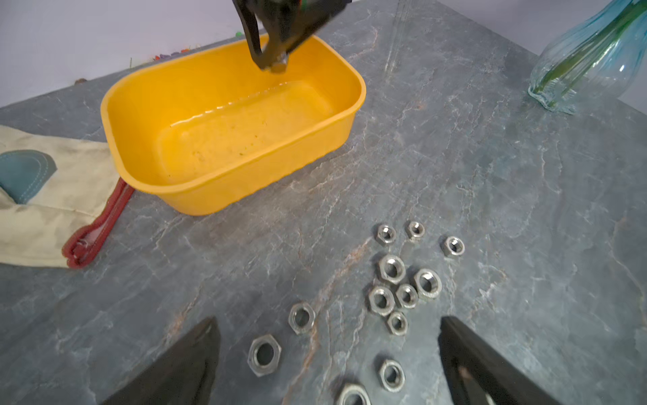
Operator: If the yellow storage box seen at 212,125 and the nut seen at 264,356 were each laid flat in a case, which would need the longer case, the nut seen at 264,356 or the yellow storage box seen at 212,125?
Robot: the yellow storage box
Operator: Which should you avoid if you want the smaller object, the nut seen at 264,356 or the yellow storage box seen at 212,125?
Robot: the yellow storage box
